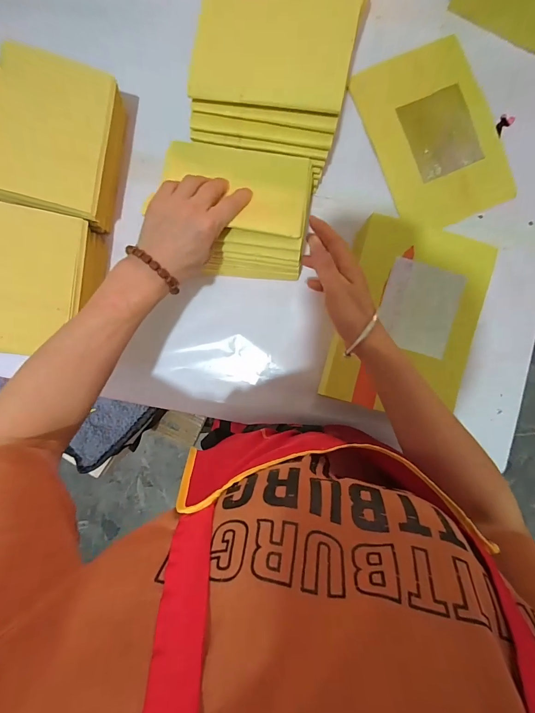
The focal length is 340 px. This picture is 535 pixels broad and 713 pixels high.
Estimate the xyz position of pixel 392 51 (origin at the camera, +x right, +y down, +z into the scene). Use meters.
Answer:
(0.168, -0.411, 0.452)

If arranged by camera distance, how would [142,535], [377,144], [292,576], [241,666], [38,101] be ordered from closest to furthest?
[241,666]
[292,576]
[142,535]
[38,101]
[377,144]

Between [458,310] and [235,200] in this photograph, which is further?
[458,310]

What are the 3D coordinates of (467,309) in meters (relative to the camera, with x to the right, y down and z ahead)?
(0.242, -0.057, 0.405)

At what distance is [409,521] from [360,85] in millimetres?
526

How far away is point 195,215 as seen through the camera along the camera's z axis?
31.1cm

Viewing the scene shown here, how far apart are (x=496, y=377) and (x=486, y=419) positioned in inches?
2.36

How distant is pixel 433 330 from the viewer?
1.353 feet

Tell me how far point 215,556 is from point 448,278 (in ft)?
1.284

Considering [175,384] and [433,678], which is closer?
[433,678]

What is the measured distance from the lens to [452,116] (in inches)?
17.62

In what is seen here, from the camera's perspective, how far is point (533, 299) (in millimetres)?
456

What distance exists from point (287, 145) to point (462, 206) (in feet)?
0.819

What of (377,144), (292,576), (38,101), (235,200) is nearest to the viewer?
(292,576)

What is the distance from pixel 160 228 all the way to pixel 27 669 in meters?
0.304

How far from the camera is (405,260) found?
407mm

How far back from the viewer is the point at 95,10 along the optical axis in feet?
1.517

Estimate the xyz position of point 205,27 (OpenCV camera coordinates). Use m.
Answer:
(-0.062, -0.332, 0.339)

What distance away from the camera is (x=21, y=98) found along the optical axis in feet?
1.233

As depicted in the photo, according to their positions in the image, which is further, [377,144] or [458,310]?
[377,144]

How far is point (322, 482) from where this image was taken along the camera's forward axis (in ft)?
0.697

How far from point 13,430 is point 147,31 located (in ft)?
1.831

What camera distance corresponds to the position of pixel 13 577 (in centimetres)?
18.5
